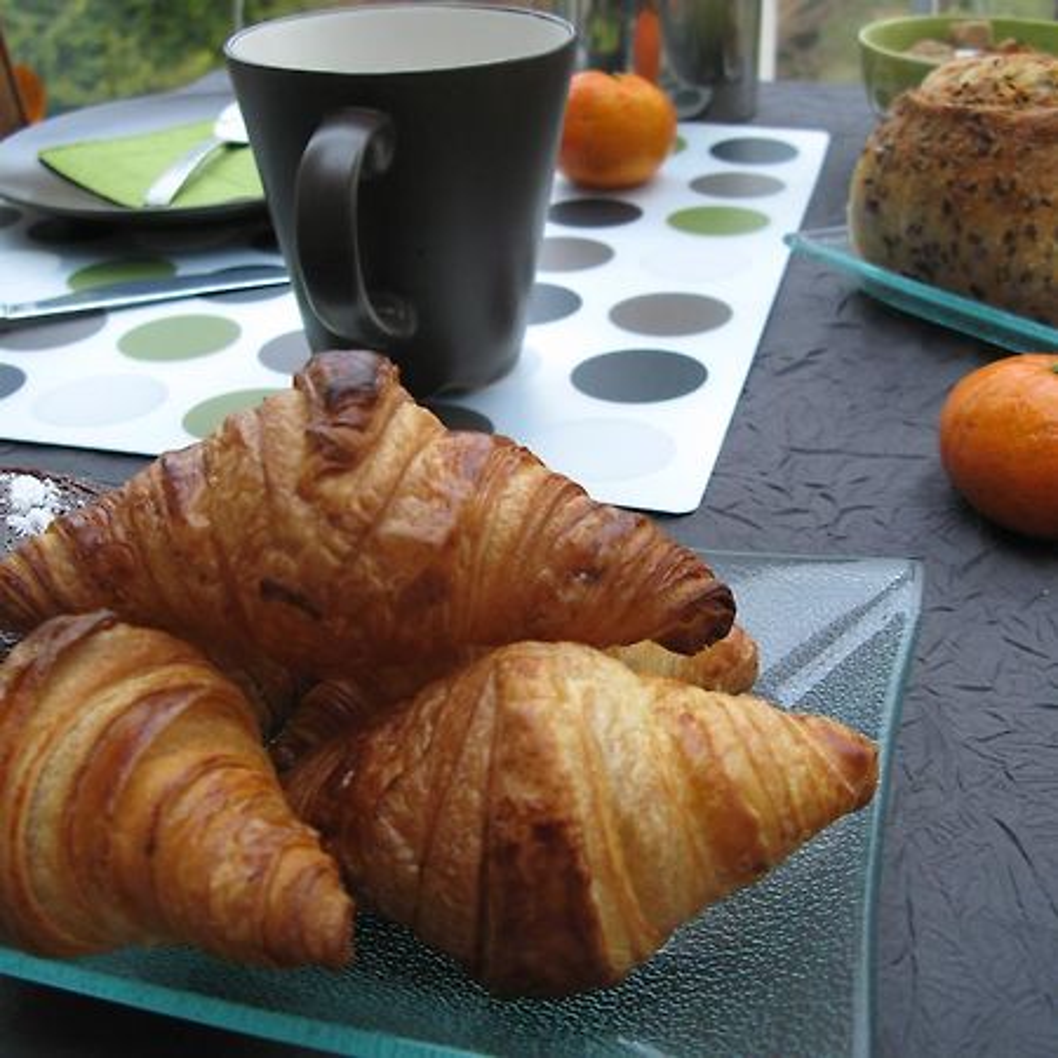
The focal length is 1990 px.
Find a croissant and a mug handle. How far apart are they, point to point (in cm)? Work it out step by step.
Croissant: at (572, 807), depth: about 45.3 cm
Mug handle: at (337, 212), depth: about 61.0 cm
Offset across the image: about 17.4 cm
Depth offset = 61.0 - 45.3 = 15.7 cm
Distance = sqrt(offset across the image^2 + depth offset^2) = sqrt(17.4^2 + 15.7^2) = 23.4 cm
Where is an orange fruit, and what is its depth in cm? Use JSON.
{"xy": [614, 130], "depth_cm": 86.6}
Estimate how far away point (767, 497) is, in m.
0.639
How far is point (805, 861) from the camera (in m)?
0.490
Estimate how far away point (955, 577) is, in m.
0.600
